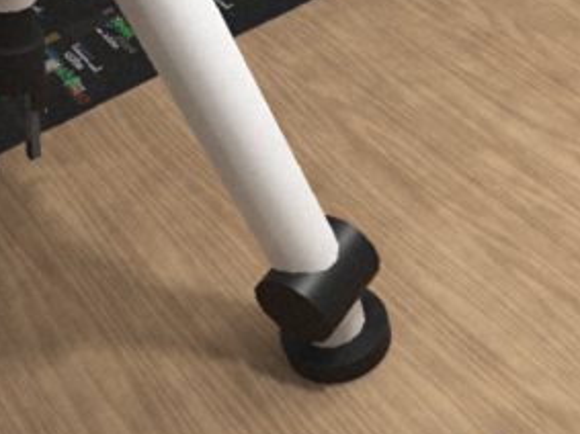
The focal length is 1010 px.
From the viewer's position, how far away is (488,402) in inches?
38.20

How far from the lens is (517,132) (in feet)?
4.074

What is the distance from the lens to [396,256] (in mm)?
1138

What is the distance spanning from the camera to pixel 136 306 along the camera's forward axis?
1176mm

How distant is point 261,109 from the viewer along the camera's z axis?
0.878m
